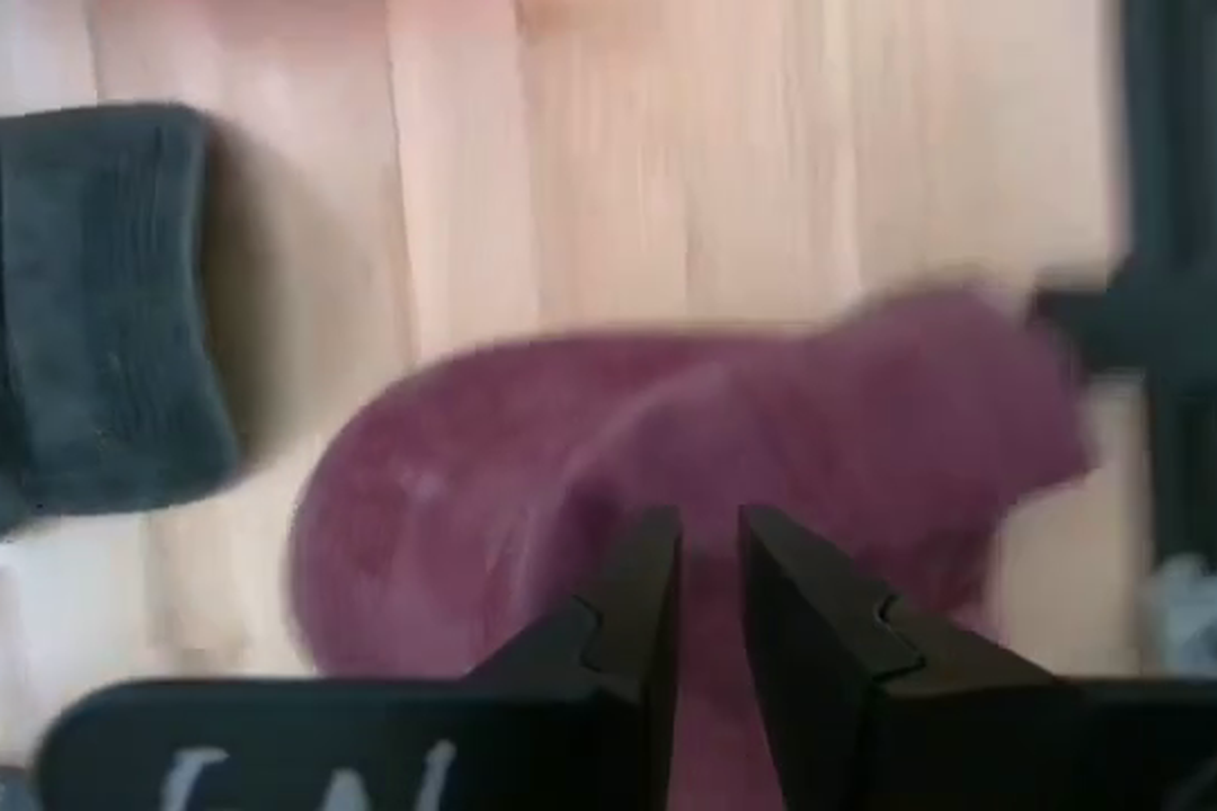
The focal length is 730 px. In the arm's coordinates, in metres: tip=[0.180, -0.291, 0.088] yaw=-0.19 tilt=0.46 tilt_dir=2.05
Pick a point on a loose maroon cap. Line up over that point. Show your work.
Loose maroon cap: at (661, 453)
Spot straight below the gripper: (790, 478)
Error right in the picture ≈ -0.021 m
Error up in the picture ≈ 0.010 m
Picture right, in the arm's axes = (cos(yaw), sin(yaw)) = (cos(-0.19), sin(-0.19)) = (0.982, -0.189)
Picture up, in the arm's axes = (-sin(yaw), cos(yaw)) = (0.189, 0.982)
Move = error right × picture right + error up × picture up = -0.021 × (0.982, -0.189) + 0.010 × (0.189, 0.982) = (-0.019, 0.014) m
Target = tip + move = (0.180, -0.291) + (-0.019, 0.014) = (0.161, -0.277) m
Distance to move = √((-0.019)² + 0.014²) = 0.024 m
Already lined up (within 0.02 m)? 0.024 ≥ 0.02, so no
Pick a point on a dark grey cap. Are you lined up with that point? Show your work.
Dark grey cap: at (64, 339)
Spot straight below the gripper: (790, 478)
Error right in the picture ≈ -0.231 m
Error up in the picture ≈ 0.045 m
Picture right, in the arm's axes = (cos(yaw), sin(yaw)) = (cos(-0.19), sin(-0.19)) = (0.982, -0.189)
Picture up, in the arm's axes = (-sin(yaw), cos(yaw)) = (0.189, 0.982)
Move = error right × picture right + error up × picture up = -0.231 × (0.982, -0.189) + 0.045 × (0.189, 0.982) = (-0.218, 0.088) m
Target = tip + move = (0.180, -0.291) + (-0.218, 0.088) = (-0.038, -0.203) m
Distance to move = √((-0.218)² + 0.088²) = 0.235 m
Lined up (within 0.02 m)? 0.235 ≥ 0.02, so no
